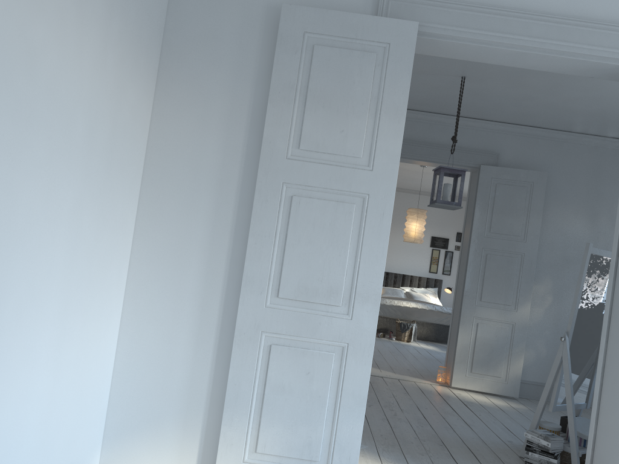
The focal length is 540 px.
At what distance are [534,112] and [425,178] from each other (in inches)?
178

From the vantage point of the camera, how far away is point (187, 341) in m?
2.62

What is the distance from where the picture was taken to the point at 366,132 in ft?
8.46

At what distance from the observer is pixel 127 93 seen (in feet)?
7.58

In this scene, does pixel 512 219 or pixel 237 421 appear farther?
pixel 512 219

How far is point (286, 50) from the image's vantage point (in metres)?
2.58

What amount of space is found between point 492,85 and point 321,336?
3.09 m

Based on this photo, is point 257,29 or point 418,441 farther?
point 418,441

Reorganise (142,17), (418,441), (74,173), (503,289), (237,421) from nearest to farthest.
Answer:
(74,173)
(142,17)
(237,421)
(418,441)
(503,289)

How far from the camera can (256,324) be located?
2550mm

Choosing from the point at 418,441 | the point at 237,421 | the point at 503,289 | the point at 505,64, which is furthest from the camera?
the point at 503,289

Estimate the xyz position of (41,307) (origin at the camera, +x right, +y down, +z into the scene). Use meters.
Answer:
(-0.91, 0.22, 1.82)

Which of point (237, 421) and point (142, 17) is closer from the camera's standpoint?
point (142, 17)

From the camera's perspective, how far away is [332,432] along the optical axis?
100.0 inches

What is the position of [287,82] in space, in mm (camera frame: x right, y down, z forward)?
(-106, -767, 2579)

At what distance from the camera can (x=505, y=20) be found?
263 cm

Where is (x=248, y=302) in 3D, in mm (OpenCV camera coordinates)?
(-289, 291, 2551)

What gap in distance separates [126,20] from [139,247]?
1.04 metres

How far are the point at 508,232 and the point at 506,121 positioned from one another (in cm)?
115

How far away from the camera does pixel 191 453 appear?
2607 mm

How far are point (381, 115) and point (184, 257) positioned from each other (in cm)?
118

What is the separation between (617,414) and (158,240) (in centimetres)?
245

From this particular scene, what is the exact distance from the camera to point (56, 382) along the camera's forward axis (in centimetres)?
201
